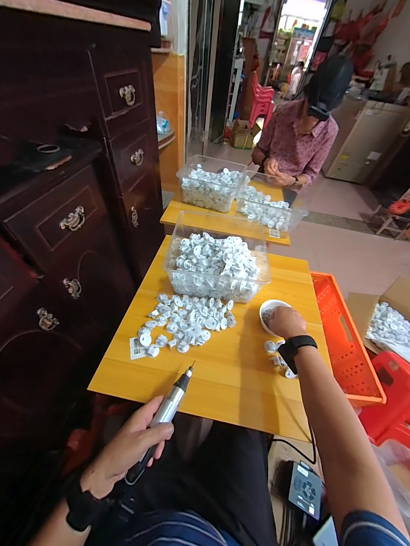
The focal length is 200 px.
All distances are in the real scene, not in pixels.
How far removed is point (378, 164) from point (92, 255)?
265.2cm

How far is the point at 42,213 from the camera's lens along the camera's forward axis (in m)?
0.431

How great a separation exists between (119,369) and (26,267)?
1.034 ft

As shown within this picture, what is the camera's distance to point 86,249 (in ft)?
2.003

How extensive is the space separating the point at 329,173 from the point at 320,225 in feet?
2.984

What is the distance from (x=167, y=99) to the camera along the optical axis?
4.216 feet

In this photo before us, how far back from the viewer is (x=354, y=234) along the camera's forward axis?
168.7 centimetres

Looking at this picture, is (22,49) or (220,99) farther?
(220,99)

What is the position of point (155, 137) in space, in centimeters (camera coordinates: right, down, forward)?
(-20.3, -55.4, 80.6)

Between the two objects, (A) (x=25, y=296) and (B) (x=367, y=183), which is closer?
(A) (x=25, y=296)

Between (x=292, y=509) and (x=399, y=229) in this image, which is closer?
(x=292, y=509)

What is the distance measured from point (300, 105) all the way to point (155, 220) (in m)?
0.948

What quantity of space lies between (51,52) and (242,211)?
0.779 metres

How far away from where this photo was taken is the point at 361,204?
6.396 feet

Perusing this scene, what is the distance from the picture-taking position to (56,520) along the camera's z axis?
0.269 meters

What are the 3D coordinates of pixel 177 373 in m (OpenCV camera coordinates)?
(-0.069, 0.252, 0.493)

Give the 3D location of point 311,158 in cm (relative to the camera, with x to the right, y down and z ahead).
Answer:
(62.1, -66.6, 114.9)

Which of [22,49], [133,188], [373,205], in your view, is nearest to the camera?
[22,49]

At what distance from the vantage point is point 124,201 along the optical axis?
2.300ft

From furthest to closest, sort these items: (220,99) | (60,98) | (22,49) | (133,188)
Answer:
(220,99)
(133,188)
(60,98)
(22,49)

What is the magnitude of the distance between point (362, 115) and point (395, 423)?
7.933 feet

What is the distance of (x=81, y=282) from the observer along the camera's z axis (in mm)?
622

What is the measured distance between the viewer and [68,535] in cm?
26.9
